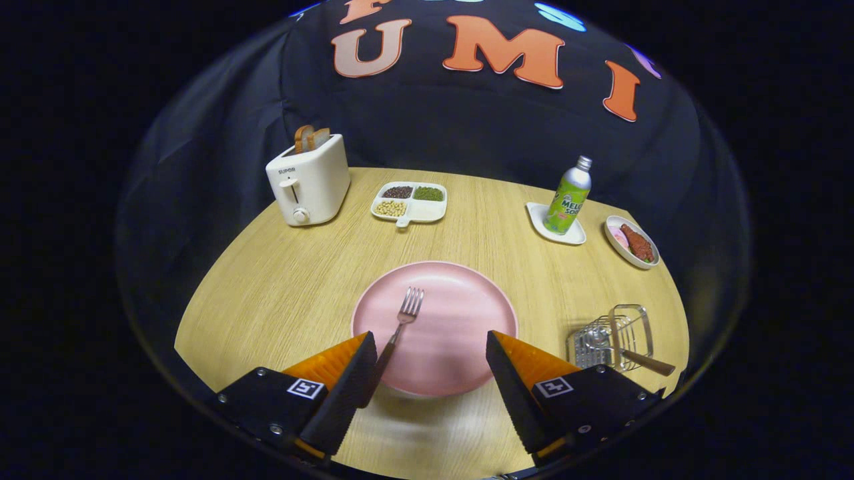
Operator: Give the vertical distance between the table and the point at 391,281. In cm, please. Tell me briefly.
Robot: It's 2.1 cm up.
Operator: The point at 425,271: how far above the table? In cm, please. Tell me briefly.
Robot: Its height is 1.7 cm.
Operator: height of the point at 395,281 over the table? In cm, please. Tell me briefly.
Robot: It's 1.8 cm up.
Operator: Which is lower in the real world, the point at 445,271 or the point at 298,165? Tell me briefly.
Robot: It's the point at 445,271.
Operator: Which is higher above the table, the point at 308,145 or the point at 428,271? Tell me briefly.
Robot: It's the point at 308,145.
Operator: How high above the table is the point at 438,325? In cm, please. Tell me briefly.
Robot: Its height is 0.0 cm.
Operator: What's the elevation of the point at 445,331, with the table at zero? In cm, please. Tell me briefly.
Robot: It's 0.0 cm up.
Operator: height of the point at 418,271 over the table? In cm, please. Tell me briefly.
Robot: It's 1.8 cm up.
